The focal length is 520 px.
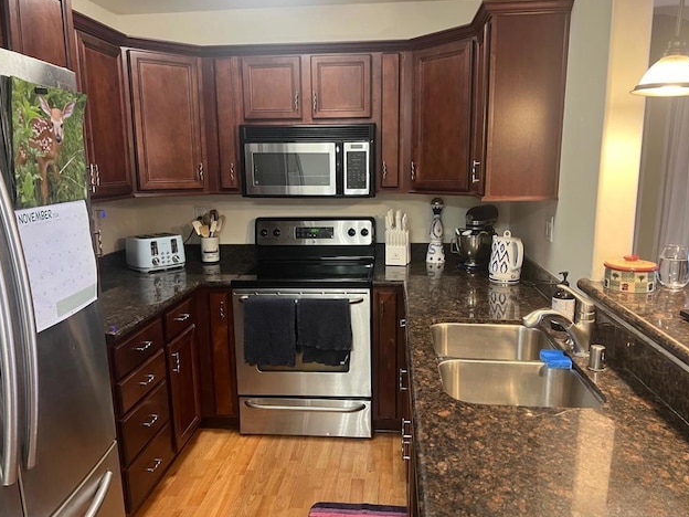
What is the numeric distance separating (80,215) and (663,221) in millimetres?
2940

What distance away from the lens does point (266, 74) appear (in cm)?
295

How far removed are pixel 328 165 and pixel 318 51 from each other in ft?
2.06

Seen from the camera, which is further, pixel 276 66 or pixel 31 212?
pixel 276 66

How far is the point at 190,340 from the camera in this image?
2731 millimetres

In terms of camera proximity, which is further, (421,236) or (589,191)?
(421,236)

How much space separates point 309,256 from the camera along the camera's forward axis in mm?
3308

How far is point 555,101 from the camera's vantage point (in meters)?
2.26

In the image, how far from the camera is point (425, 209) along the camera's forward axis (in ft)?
10.9

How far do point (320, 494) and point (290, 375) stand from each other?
2.14 feet

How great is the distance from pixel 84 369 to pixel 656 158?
305 cm

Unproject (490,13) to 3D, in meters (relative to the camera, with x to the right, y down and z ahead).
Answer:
(0.62, -1.04, 2.23)

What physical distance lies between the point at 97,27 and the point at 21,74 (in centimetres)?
148

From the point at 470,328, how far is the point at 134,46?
7.38 ft

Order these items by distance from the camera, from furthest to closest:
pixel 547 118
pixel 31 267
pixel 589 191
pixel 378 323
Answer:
pixel 378 323, pixel 547 118, pixel 589 191, pixel 31 267

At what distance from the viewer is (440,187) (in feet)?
9.38

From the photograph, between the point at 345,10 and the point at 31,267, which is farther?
the point at 345,10

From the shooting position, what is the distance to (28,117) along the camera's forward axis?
1.22 m

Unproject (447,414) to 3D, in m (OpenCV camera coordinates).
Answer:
(0.25, 0.38, 1.27)

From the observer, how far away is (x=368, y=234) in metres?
3.25

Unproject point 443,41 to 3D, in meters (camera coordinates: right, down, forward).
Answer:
(0.51, -1.12, 2.71)

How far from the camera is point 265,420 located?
2.90 m

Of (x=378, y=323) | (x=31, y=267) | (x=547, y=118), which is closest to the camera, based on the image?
(x=31, y=267)
